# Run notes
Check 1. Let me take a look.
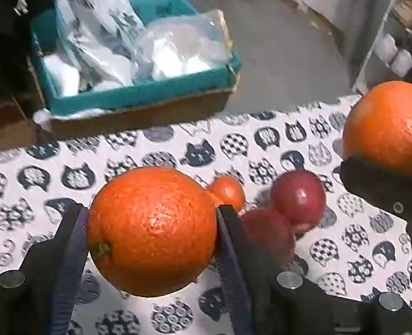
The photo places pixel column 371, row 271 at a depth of 39.2 cm.
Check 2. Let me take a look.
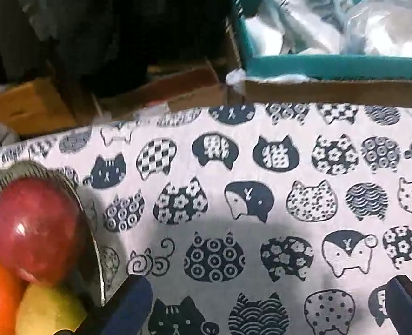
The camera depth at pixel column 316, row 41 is 36.9 cm.
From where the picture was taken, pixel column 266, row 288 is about 17.4 cm away.
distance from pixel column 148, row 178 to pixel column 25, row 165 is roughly 14.9 cm
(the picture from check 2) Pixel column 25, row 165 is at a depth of 25.8 cm.
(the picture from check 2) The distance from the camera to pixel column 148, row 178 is 23.0 cm.
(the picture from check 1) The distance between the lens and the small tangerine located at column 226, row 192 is 37.8 cm.
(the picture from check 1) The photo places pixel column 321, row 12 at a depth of 169.9 cm.
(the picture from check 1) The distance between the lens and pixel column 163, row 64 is 58.6 cm.
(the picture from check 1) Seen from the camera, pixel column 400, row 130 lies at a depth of 13.9 cm.
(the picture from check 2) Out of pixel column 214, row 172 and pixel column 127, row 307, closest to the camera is pixel column 127, row 307.
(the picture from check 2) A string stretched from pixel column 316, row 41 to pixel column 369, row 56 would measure 8.3 cm.
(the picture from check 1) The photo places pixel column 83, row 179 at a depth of 37.4 cm.
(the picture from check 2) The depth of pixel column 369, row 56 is 32.1 cm.
